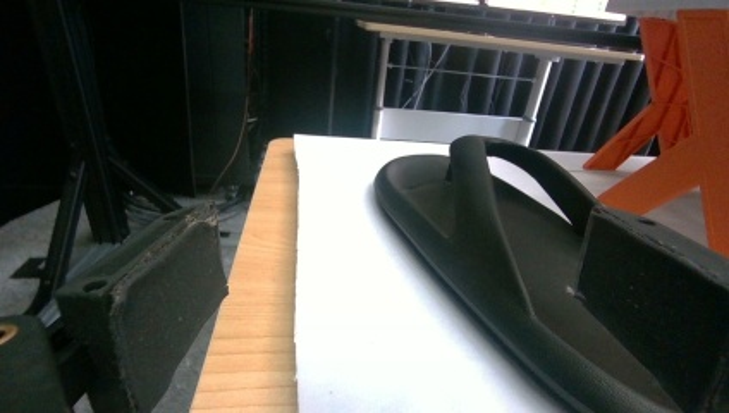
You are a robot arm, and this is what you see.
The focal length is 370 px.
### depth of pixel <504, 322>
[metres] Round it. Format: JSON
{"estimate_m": 0.17}

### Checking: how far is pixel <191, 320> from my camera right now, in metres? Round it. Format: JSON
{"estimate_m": 0.08}

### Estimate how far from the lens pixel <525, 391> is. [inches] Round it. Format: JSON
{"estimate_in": 6}

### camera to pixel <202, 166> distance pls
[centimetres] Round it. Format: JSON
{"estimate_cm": 146}

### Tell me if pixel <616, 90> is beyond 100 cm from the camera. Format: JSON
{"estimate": true}

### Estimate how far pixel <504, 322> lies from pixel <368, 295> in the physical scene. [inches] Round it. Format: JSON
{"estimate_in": 3}

